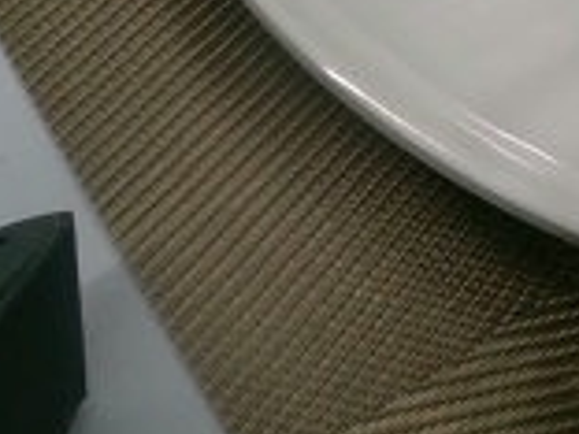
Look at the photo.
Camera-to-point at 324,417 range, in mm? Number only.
110

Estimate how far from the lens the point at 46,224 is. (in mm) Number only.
86

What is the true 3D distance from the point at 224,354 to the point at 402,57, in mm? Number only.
55

